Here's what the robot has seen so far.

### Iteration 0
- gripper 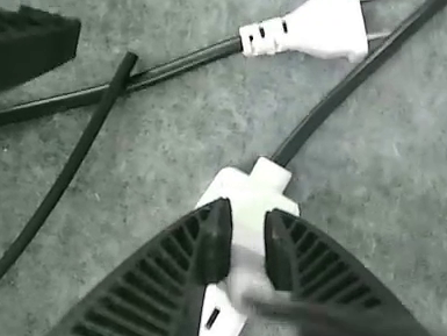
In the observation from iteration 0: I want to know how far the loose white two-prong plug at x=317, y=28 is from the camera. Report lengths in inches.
about 6.2 inches


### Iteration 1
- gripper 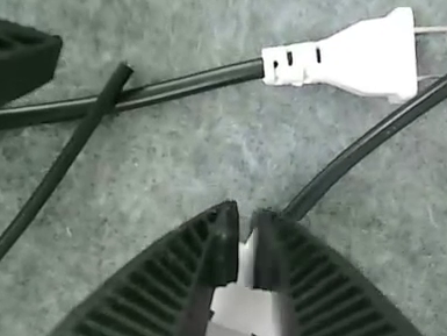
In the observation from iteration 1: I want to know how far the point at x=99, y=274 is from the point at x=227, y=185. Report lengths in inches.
about 1.6 inches

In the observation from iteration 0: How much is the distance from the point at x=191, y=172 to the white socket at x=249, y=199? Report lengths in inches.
about 1.1 inches

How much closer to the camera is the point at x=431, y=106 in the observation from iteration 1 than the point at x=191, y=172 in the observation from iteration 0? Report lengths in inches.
1.4 inches

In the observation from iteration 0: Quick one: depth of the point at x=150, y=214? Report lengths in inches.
about 6.9 inches

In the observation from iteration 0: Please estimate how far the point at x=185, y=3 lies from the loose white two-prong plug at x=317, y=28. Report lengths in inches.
about 1.8 inches

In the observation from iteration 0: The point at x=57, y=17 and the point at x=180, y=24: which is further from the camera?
the point at x=180, y=24

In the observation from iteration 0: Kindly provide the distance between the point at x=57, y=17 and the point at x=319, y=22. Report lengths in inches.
about 2.9 inches

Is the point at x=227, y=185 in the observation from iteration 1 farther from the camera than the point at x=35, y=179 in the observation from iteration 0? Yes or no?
no

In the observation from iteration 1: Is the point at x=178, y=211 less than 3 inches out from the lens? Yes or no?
no

